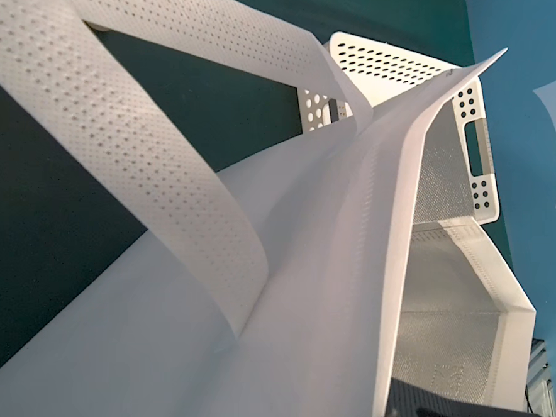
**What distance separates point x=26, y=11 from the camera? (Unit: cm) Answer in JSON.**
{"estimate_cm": 11.3}

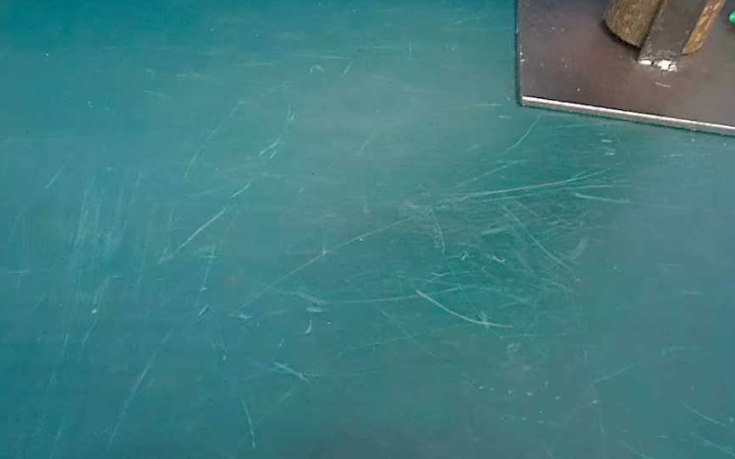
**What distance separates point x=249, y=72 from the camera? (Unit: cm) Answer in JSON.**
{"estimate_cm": 27.5}

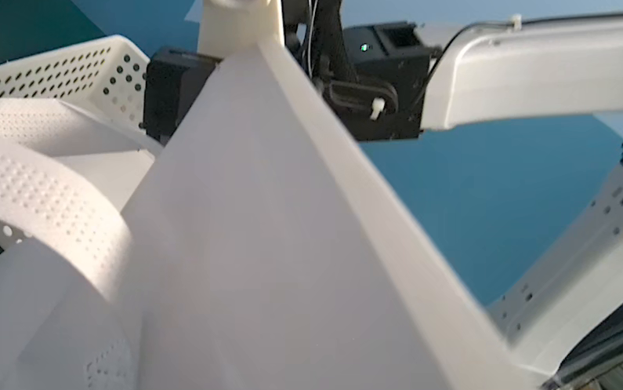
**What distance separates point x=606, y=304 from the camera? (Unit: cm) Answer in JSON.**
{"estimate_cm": 50.9}

